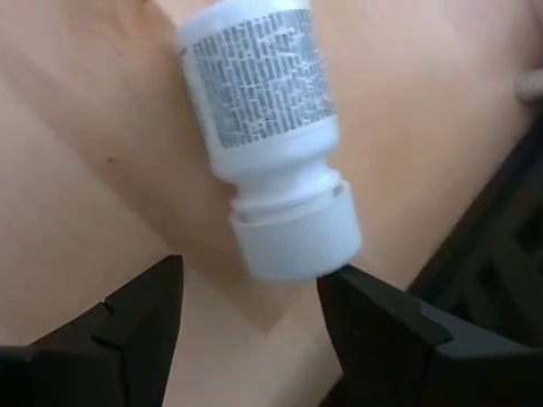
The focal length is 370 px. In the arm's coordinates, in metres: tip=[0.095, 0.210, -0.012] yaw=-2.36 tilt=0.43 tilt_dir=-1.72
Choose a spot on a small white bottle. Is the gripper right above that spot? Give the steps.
Small white bottle: at (251, 62)
Where the gripper would land: (258, 267)
Offset right in the picture ≈ -0.013 m
Offset up in the picture ≈ 0.052 m
Picture right, in the arm's axes = (cos(yaw), sin(yaw)) = (cos(-2.36), sin(-2.36)) = (-0.710, -0.704)
Picture up, in the arm's axes = (-sin(yaw), cos(yaw)) = (0.704, -0.710)
Move = offset right × picture right + offset up × picture up = -0.013 × (-0.710, -0.704) + 0.052 × (0.704, -0.710) = (0.046, -0.028) m
Target = tip + move = (0.095, 0.210) + (0.046, -0.028) = (0.141, 0.182) m
Distance to move = √(0.046² + (-0.028)²) = 0.054 m
Lined up (within 0.02 m)? 0.054 ≥ 0.02, so no
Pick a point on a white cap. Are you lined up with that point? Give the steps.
White cap: at (299, 248)
Where the gripper would land: (258, 267)
Offset right in the picture ≈ 0.001 m
Offset up in the picture ≈ 0.011 m
Picture right, in the arm's axes = (cos(yaw), sin(yaw)) = (cos(-2.36), sin(-2.36)) = (-0.710, -0.704)
Picture up, in the arm's axes = (-sin(yaw), cos(yaw)) = (0.704, -0.710)
Move = offset right × picture right + offset up × picture up = 0.001 × (-0.710, -0.704) + 0.011 × (0.704, -0.710) = (0.007, -0.009) m
Target = tip + move = (0.095, 0.210) + (0.007, -0.009) = (0.102, 0.201) m
Distance to move = √(0.007² + (-0.009)²) = 0.011 m
Lined up (within 0.02 m)? 0.011 < 0.02, so yes
